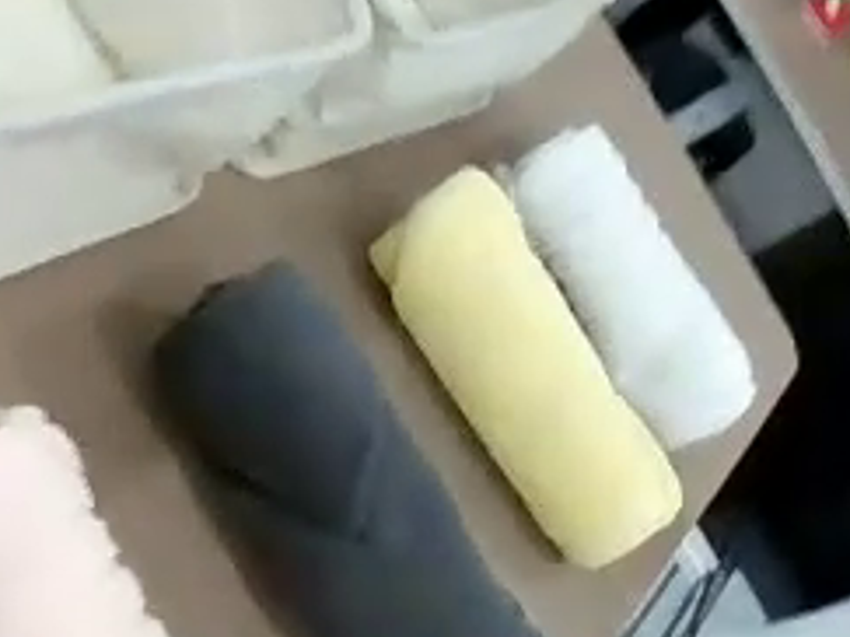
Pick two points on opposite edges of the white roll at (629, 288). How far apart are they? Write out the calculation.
Real size ≈ 20.3 cm
Opposite edges: (538, 147), (721, 429)
Size in the image = √((721 − 538)² + (429 − 147)²) = 336 px
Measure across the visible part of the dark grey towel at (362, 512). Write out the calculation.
Real size ≈ 7.8 cm
Opposite edges: (265, 576), (429, 470)
Size in the image = √((429 − 265)² + (576 − 470)²) = 195 px
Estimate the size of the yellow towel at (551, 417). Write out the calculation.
Real size ≈ 20.5 cm
Opposite edges: (420, 204), (631, 547)
Size in the image = √((631 − 420)² + (547 − 204)²) = 403 px
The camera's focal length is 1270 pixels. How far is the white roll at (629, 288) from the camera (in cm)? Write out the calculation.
Depth = focal length × real size ÷ size in the image = 1270 × 20.3 ÷ 336 = 76.7 cm
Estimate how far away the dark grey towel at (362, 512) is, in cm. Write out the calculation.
Depth = focal length × real size ÷ size in the image = 1270 × 7.8 ÷ 195 = 50.8 cm
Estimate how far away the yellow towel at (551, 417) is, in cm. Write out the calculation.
Depth = focal length × real size ÷ size in the image = 1270 × 20.5 ÷ 403 = 64.6 cm
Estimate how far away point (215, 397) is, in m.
0.482
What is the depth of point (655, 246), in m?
0.755
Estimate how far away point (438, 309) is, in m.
0.626
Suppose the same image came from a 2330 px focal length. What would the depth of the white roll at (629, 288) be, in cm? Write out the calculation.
Depth = focal length × real size ÷ size in the image = 2330 × 20.3 ÷ 336 = 140.8 cm
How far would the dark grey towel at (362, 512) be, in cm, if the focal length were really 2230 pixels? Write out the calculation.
Depth = focal length × real size ÷ size in the image = 2230 × 7.8 ÷ 195 = 89.2 cm
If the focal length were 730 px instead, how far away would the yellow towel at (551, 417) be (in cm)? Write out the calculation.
Depth = focal length × real size ÷ size in the image = 730 × 20.5 ÷ 403 = 37.1 cm
